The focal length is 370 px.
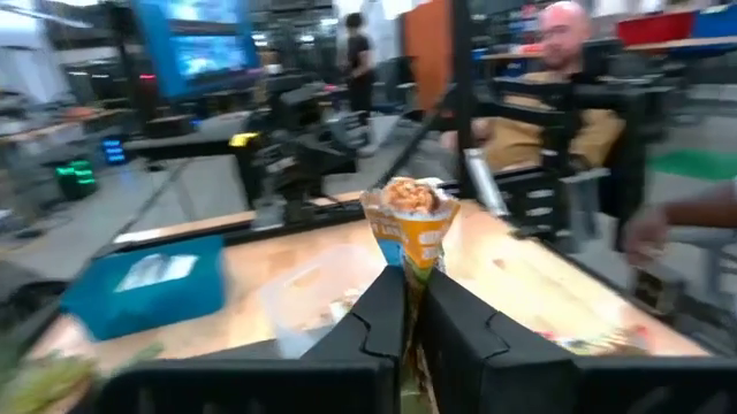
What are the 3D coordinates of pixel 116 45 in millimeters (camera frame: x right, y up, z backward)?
(-746, 485, -1080)

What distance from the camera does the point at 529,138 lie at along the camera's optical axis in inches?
57.81

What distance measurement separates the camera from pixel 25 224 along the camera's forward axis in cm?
359.3

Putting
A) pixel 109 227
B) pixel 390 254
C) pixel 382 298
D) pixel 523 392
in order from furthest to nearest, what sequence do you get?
pixel 109 227 → pixel 390 254 → pixel 382 298 → pixel 523 392

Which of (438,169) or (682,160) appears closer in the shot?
(438,169)

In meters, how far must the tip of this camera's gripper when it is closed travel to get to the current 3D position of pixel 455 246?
0.519

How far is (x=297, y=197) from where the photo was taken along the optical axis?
722 mm

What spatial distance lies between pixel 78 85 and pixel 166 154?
4662mm

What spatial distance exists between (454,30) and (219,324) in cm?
62.4

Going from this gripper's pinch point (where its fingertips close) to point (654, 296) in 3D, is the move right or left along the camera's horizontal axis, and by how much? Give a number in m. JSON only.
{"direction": "right", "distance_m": 0.297}

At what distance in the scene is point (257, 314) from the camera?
495 millimetres

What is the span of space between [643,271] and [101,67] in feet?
19.598

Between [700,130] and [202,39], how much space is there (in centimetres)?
464.3

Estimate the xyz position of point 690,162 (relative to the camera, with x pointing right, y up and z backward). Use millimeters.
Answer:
(2811, 425, -3253)

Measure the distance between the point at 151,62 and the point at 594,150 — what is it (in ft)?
4.620

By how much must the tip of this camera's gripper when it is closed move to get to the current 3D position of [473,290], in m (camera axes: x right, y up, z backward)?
(0.125, -0.087, -0.384)

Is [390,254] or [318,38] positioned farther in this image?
[318,38]

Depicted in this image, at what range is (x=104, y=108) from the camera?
4.767 metres

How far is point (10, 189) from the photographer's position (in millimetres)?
3662

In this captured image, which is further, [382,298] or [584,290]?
[584,290]

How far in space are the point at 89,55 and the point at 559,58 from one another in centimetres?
544.6

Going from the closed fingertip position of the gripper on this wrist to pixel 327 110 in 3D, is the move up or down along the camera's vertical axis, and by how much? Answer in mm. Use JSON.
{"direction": "up", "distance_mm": 172}

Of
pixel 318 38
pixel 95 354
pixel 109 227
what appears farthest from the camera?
pixel 318 38

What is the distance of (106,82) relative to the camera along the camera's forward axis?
473.4cm

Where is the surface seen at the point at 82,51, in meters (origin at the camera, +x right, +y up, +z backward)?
(-3.546, 1.960, -4.521)

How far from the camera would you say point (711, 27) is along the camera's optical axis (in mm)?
2682

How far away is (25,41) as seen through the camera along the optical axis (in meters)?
4.040
